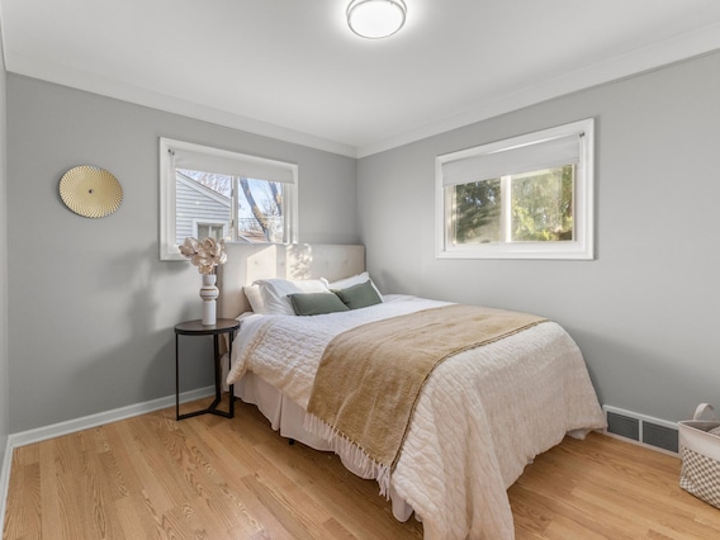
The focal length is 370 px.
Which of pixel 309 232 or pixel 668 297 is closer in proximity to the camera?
pixel 668 297

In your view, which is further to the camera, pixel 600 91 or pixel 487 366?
pixel 600 91

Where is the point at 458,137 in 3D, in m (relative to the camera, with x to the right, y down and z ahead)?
(0.86, -1.16, 3.31)

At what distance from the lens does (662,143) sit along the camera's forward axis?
230cm

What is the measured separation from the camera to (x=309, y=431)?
81.4 inches

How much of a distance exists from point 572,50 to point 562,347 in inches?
71.2

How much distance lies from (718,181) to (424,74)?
1.82m

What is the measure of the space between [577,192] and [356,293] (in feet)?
5.98

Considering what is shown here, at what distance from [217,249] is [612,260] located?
8.98 ft

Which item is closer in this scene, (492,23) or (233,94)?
(492,23)

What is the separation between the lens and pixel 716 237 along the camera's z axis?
214 centimetres

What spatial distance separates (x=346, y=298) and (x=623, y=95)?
2370mm

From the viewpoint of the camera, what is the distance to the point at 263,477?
1.95m

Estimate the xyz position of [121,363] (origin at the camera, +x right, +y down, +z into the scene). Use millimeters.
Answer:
(-1720, 669, 2630)

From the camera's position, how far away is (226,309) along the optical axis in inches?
119

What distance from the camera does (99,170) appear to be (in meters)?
2.49

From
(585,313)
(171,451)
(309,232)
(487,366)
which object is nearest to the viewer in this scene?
(487,366)

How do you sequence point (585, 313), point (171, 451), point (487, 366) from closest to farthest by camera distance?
point (487, 366), point (171, 451), point (585, 313)

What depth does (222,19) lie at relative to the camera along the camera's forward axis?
194 cm

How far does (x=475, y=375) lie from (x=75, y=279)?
2553 mm

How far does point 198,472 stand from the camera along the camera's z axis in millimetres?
1977

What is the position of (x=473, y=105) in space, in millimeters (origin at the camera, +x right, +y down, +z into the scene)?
(926, -1348, 3097)

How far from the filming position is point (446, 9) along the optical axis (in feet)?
6.23
